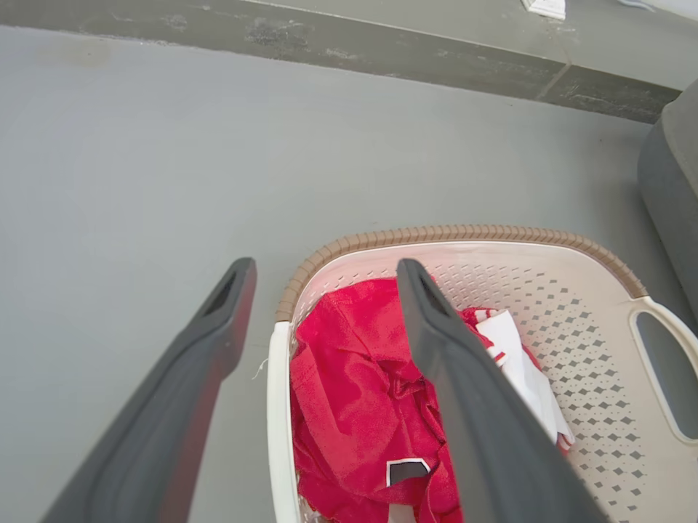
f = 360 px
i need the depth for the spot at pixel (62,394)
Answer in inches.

10.8 inches.

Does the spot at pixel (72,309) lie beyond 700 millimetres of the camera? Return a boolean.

False

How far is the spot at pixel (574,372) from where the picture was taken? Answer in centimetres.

32.5 centimetres.

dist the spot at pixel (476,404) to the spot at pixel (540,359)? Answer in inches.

13.1 inches.

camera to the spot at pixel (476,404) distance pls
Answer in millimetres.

68 millimetres.

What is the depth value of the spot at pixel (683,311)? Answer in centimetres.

45.7 centimetres.

